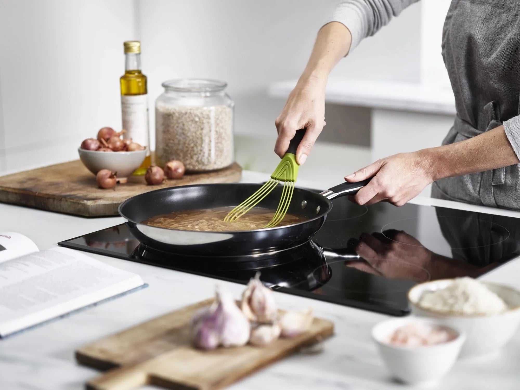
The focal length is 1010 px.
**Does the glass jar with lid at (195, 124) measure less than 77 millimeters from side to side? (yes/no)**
No

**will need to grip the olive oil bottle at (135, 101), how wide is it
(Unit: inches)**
Around 1.8 inches across.

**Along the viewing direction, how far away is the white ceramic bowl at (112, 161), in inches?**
67.4 inches from the camera.

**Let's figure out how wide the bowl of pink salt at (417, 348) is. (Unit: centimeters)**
The bowl of pink salt at (417, 348): about 9.0 centimeters.

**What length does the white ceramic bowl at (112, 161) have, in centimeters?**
Approximately 10.6 centimeters.

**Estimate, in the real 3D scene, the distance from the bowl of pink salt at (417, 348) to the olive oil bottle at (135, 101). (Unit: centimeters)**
Just about 90.0 centimeters.

